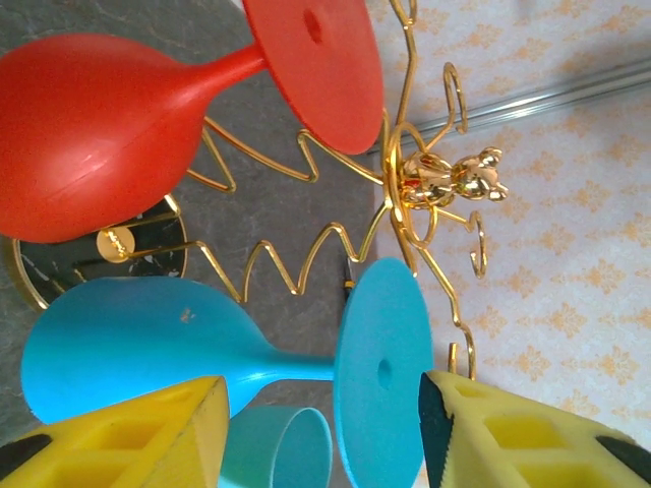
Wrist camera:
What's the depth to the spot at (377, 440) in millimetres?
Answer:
Approx. 114 mm.
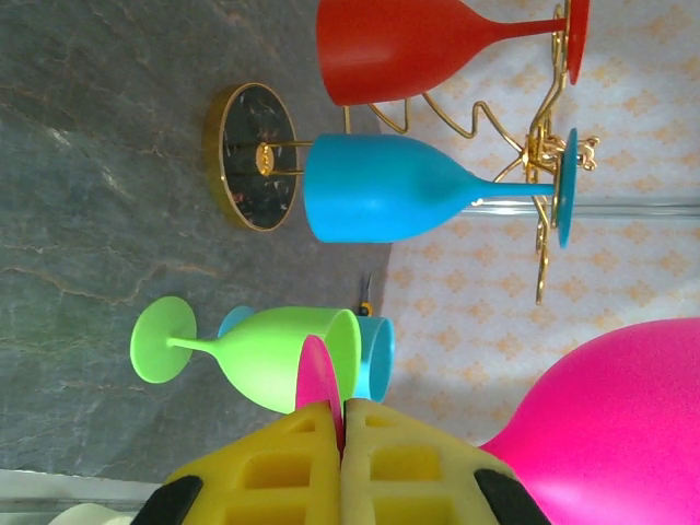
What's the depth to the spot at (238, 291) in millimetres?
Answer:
Approx. 471 mm.
